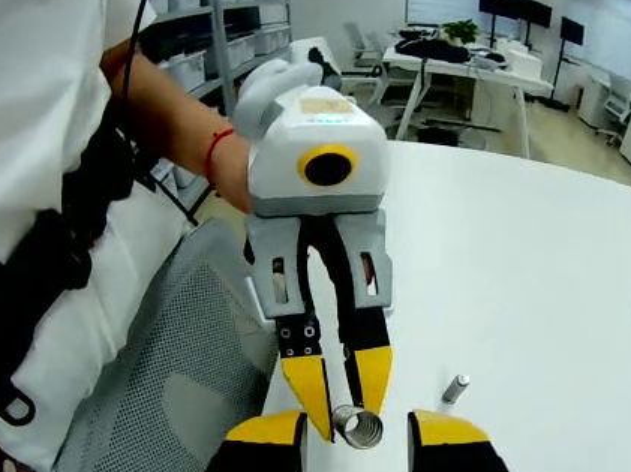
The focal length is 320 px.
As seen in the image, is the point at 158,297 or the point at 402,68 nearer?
the point at 158,297

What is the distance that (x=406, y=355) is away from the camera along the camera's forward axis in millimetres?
344

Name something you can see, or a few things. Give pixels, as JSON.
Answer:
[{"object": "grey mesh chair", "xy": [158, 390]}, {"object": "spring", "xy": [357, 423]}]

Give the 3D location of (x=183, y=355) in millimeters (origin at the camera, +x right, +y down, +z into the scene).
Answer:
(-148, 125, 306)

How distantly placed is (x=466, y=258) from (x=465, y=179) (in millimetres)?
249

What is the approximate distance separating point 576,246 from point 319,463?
0.561 m

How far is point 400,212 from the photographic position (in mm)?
550

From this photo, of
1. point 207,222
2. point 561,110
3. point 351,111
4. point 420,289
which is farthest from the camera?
point 561,110

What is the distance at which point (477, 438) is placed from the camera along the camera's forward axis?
0.070m

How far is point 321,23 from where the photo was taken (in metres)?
3.788

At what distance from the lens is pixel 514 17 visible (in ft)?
9.009

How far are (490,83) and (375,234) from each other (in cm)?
284.9

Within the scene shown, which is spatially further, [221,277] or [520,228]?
[520,228]

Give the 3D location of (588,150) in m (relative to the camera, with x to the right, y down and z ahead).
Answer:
(2.868, -1.035, 2.373)

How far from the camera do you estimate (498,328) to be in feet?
1.148

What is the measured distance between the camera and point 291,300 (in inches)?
6.48

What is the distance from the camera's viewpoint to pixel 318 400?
0.464 ft

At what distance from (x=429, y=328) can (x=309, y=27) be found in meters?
4.705
